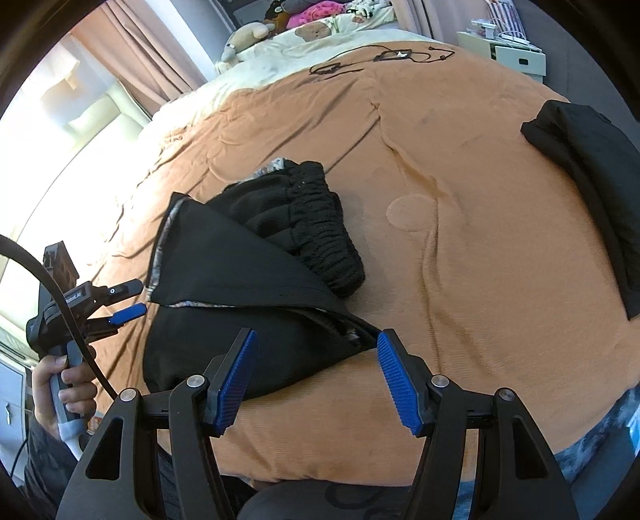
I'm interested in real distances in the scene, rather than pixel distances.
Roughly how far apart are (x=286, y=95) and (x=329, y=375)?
621 millimetres

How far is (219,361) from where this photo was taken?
87 mm

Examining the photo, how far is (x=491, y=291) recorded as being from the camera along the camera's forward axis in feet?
0.537

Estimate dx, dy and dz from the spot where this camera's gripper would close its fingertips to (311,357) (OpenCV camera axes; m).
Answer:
(-0.006, 0.027, 0.050)

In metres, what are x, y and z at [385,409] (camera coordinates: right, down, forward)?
(0.047, 0.096, 0.150)

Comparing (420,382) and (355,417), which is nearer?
(420,382)

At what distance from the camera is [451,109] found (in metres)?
0.295

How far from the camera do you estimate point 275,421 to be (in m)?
0.171

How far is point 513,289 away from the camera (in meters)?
0.157

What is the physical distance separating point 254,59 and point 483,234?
1317 mm

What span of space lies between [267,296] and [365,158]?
0.229 meters

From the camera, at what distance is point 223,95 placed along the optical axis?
70.8cm

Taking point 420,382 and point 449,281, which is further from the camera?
point 449,281

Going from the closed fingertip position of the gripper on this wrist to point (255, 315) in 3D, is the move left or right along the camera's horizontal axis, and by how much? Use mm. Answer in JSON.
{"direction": "left", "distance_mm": 52}

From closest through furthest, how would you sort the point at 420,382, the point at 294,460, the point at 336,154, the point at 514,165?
the point at 420,382 < the point at 294,460 < the point at 514,165 < the point at 336,154

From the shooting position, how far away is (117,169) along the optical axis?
774mm

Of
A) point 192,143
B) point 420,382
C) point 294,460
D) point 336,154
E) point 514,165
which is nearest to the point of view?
point 420,382

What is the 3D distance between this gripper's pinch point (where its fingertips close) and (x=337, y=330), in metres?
0.045

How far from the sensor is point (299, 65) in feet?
2.461

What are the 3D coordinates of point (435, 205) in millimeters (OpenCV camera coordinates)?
(118, -64, 227)

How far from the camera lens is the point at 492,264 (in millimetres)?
175

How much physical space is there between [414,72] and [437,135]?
0.894ft

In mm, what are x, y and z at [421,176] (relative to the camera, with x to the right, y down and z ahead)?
(116, -105, 253)

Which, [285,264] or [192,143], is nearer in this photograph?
[285,264]

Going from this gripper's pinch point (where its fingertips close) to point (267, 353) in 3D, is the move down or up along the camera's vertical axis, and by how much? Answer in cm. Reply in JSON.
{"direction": "down", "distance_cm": 2.9}

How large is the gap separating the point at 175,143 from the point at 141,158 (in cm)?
24.2
